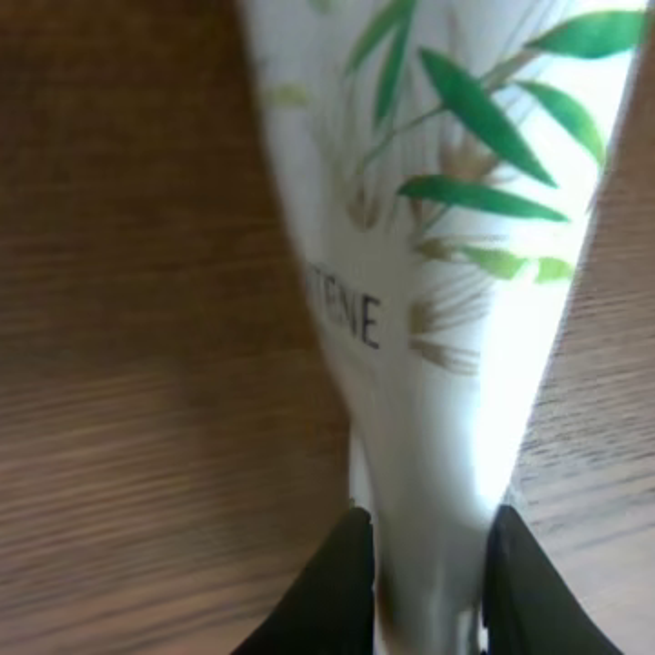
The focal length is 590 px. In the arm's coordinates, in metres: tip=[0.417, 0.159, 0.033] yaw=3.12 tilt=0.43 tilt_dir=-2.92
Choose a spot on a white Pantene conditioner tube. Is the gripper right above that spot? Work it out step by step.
White Pantene conditioner tube: pixel (399, 137)
Where the gripper would land: (344, 432)
Gap right in the picture ≈ 0.005 m
Gap up in the picture ≈ 0.061 m
Picture right, in the arm's axes = (cos(yaw), sin(yaw)) = (cos(3.12), sin(3.12)) = (-1.000, 0.022)
Picture up, in the arm's axes = (-sin(yaw), cos(yaw)) = (-0.022, -1.000)
Move = gap right × picture right + gap up × picture up = 0.005 × (-1.000, 0.022) + 0.061 × (-0.022, -1.000) = (-0.006, -0.061) m
Target = tip + move = (0.417, 0.159) + (-0.006, -0.061) = (0.411, 0.098) m
Length of the move = √((-0.006)² + (-0.061)²) = 0.061 m
Lined up (within 0.02 m)? 0.061 ≥ 0.02, so no
